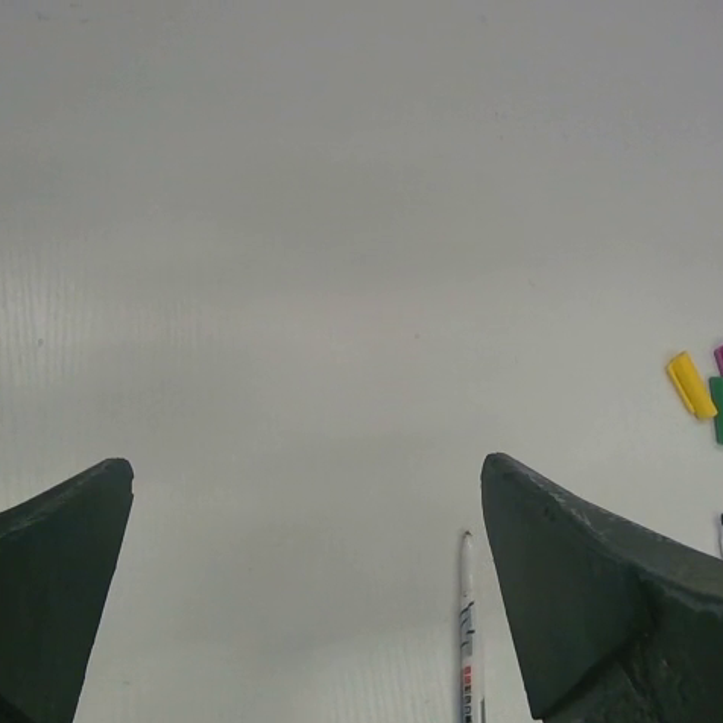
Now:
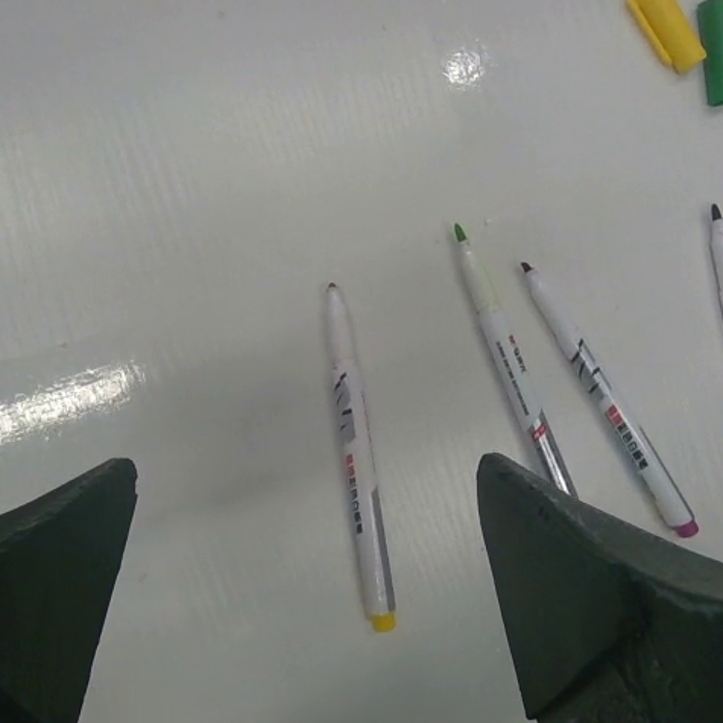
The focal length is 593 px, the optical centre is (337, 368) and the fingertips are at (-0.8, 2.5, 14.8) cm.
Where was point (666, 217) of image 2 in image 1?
[689, 518]
